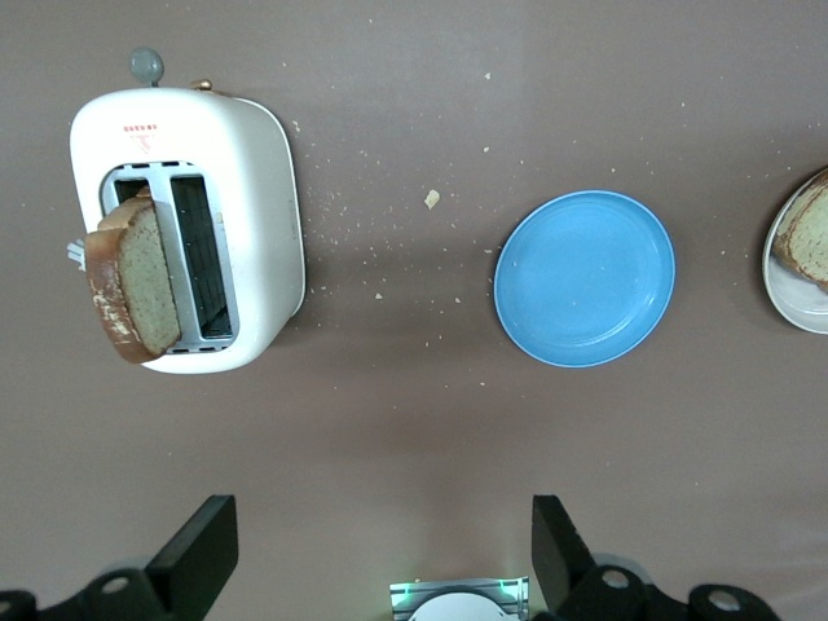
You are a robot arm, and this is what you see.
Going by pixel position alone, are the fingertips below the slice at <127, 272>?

Yes.

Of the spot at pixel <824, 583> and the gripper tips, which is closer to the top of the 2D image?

The gripper tips are closer to the top edge than the spot at pixel <824, 583>.

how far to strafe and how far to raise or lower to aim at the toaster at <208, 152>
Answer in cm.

Slide 14.2cm to the left and 16.4cm up.

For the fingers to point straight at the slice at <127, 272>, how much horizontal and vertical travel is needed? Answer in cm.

Just 18.4cm to the left and 7.7cm up.

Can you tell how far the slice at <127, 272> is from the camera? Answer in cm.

Around 33.1cm.

